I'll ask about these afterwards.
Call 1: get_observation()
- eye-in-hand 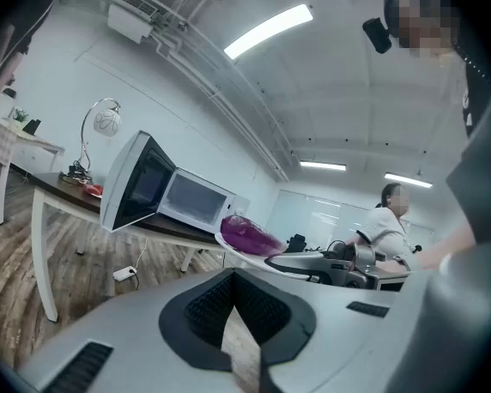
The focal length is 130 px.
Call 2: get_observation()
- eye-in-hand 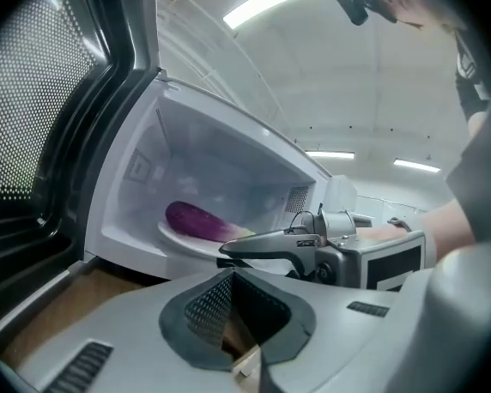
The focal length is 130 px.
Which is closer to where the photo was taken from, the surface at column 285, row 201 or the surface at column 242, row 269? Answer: The surface at column 242, row 269.
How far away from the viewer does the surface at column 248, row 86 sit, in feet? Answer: 7.4 ft.
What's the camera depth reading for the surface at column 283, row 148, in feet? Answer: 0.6 ft.
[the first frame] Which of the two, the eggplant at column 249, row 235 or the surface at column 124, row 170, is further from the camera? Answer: The surface at column 124, row 170.
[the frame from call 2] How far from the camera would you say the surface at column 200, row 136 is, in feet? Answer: 0.7 ft.
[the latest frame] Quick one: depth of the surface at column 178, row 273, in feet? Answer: 0.4 ft.
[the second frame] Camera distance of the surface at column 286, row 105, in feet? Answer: 9.4 ft.
